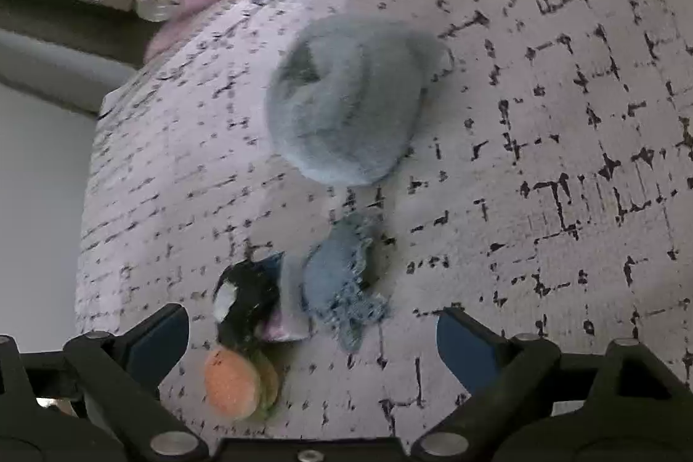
Is the burger on the right-hand or left-hand side of the fluffy blue plush at (347, 97) in this picture? Left
If the black plush at (246, 297) is your reference, is the burger up or down in this image? Down
Is the fluffy blue plush at (347, 97) over 0.2 metres wide? No
Is the burger down or up from the fluffy blue plush at (347, 97), going by the image? Down
